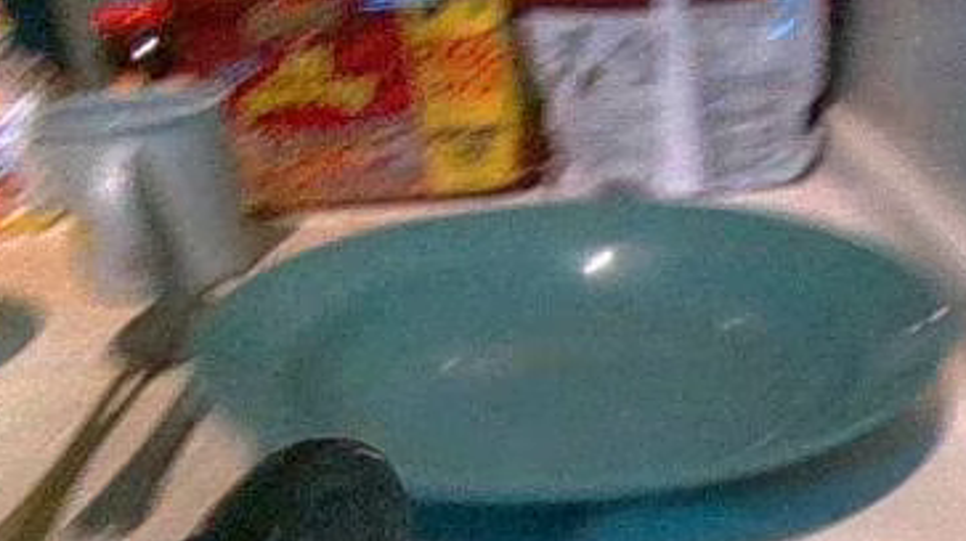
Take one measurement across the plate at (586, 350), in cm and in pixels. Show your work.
Physical span ≈ 21.6 cm
Opposite edges: (198, 375), (950, 328)
Apparent span = √((950 - 198)² + (375 - 328)²) = 753 px
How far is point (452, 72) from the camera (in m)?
0.55
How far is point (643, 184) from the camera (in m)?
0.56
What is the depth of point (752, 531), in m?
0.28
